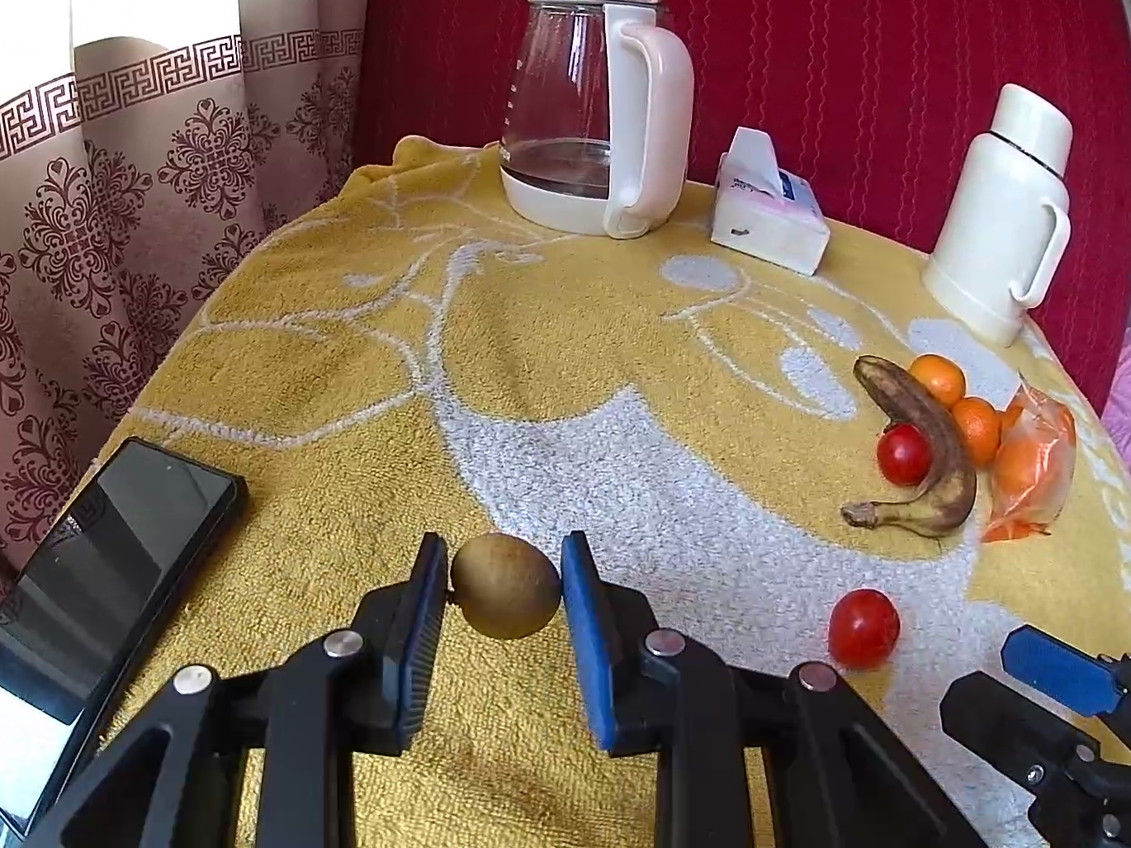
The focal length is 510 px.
Is the small brown kiwi-like fruit at (x=503, y=586) narrower than a width of 5.5cm? Answer in JSON.
Answer:
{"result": true}
Compared to the tissue pack, does the small brown kiwi-like fruit at (x=503, y=586) lie to the left or the right in this wrist-camera image? Answer in JSON.
Answer:
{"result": "left"}
I'm trying to figure out the layout here. Is the small brown kiwi-like fruit at (x=503, y=586) on the left or the right of the phone in the photo? Answer in JSON.
Answer:
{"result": "right"}
Which way does the phone need to move relative to the camera to reach the tissue pack, farther or closer? Answer in JSON.
Answer:
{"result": "farther"}
